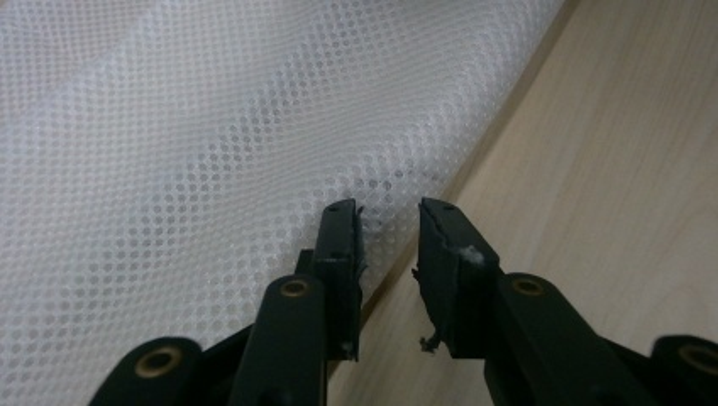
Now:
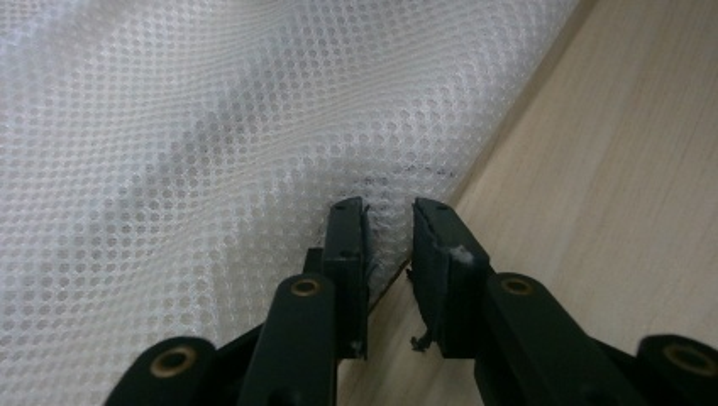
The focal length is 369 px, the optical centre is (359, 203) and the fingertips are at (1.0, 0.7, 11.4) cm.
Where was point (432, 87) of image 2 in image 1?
[424, 104]
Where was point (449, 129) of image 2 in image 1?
[441, 139]
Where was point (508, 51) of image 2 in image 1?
[487, 75]
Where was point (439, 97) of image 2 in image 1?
[430, 112]
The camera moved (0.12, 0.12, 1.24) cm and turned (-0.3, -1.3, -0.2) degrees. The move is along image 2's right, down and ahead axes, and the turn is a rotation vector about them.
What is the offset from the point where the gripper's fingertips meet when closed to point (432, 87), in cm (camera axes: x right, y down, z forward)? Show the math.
Match in image 1: (424, 104)
Lens distortion: small
With the camera's turn undone = (424, 104) rotated by (0.3, 1.3, 0.2) degrees = (433, 102)
Shift in y = 102 - 87 = 15 px
Pixels from centre = 102 - 203 = -101 px
Depth = (focal length * move down - pixels from centre * move ahead) / shift = (369 * 0.12 - (-101) * 1.24) / 15 = (44.28 - (-125.24)) / 15 = 169.52 / 15 = 11.3 cm
Right of the camera = (x - centre x) * depth / focal length = (432 - 359) * 11.3 / 369 = 2.2 cm
Down from the camera = (y - centre y) * depth / focal length = (87 - 203) * 11.3 / 369 = -3.6 cm
From the fingertips = (right, down, depth) - fingertips = (2.2, -3.6, 11.3) - (1.0, 0.7, 11.4) = (1.2, -4.3, -0.1) cm
Is that point where the fingertips would close? no
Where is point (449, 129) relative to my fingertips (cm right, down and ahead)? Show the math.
Match in image 1: (441, 139)
Lens distortion: small
With the camera's turn undone = (441, 139) rotated by (0.3, 1.3, 0.2) degrees = (450, 137)
Shift in y = 137 - 129 = 8 px, too small to triangulate
Estimated depth ≈ 10.4 cm
Right of the camera = (x - centre x) * depth / focal length = (449 - 359) * 10.4 / 369 = 2.5 cm
Down from the camera = (y - centre y) * depth / focal length = (129 - 203) * 10.4 / 369 = -2.1 cm
From the fingertips = (right, down, depth) - fingertips = (2.5, -2.1, 10.4) - (1.0, 0.7, 11.4) = (1.5, -2.8, -1.0) cm
Is that point where the fingertips would close? no
